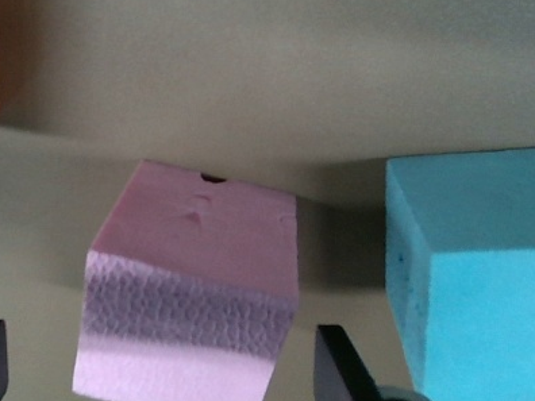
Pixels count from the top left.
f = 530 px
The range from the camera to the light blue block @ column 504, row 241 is 0.14 m.
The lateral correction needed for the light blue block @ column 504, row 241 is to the right.
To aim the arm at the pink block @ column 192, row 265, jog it 0.01 m right and 0.03 m up.
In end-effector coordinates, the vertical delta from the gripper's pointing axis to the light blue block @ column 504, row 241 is 0.04 m up.
